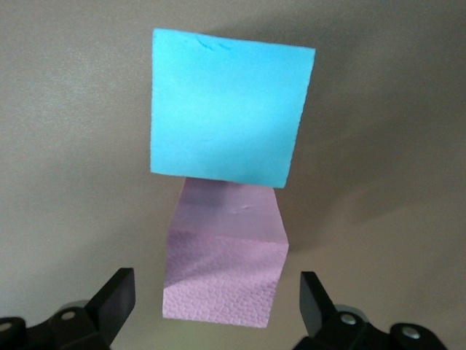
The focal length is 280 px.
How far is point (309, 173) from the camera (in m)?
0.187
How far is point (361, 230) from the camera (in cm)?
20.5
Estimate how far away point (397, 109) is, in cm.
16.9
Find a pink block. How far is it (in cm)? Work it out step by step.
Pixel: (225, 263)
Opposite edges: (167, 247), (285, 259)
Size in pixels = sqrt((285 - 167)^2 + (259 - 247)^2) = 119 px
Actual size: about 5.8 cm
Depth = focal length * actual size / size in pixels = 280 * 5.8 / 119 = 13.6 cm
